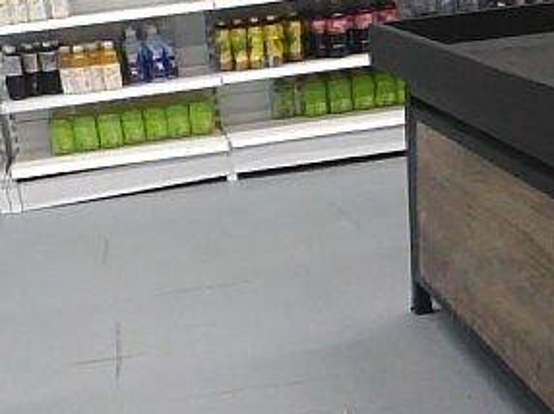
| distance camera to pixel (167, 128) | 4.1 meters |
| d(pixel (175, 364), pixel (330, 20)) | 2.1 meters |
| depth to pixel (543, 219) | 1.7 meters |
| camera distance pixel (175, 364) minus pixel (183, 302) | -0.4 meters |
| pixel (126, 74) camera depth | 4.1 meters |
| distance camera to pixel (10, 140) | 4.1 meters |
